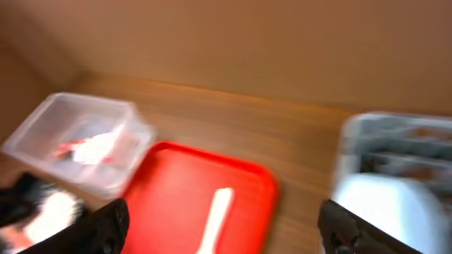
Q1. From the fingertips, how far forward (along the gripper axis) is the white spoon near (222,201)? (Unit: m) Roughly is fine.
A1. around 0.24 m

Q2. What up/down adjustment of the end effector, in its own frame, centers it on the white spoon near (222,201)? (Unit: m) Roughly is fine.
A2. down 0.21 m

